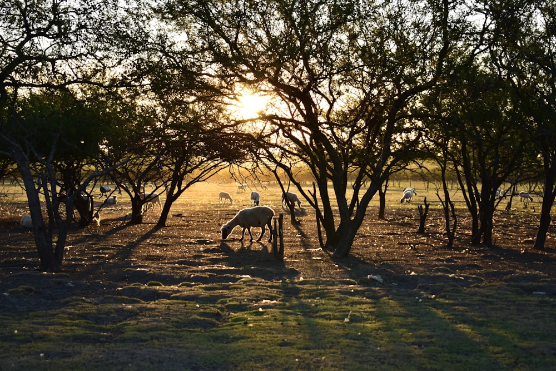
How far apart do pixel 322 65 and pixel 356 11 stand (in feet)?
5.89

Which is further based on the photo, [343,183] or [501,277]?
[343,183]

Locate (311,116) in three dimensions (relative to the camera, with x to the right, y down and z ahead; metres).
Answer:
(1.09, -2.23, 19.22)

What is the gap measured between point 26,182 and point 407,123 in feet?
41.4

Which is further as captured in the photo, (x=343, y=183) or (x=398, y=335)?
(x=343, y=183)

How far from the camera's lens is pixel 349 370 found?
668 cm

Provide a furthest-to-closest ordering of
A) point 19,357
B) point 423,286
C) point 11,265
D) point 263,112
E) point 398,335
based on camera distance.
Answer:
point 263,112 → point 11,265 → point 423,286 → point 398,335 → point 19,357

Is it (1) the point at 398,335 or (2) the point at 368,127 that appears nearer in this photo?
(1) the point at 398,335

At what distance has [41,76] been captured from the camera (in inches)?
581

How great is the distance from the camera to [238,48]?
1734cm

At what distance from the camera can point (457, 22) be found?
56.2 feet

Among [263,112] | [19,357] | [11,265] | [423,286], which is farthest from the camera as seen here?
[263,112]

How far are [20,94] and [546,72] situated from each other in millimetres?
17577

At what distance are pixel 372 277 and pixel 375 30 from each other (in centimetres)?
753

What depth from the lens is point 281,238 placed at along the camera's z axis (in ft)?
58.1

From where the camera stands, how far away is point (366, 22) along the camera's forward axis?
17562mm

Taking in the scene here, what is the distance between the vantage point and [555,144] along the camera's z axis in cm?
1739

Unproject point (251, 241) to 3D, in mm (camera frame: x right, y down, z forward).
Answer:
(-1036, 2180, 23297)

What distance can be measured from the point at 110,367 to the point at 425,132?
1487 centimetres

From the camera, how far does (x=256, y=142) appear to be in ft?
62.4

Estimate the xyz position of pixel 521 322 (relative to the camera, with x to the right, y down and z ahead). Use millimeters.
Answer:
(3650, 2061, 8914)

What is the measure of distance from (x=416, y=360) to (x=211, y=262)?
37.3ft

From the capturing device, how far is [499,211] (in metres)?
47.0
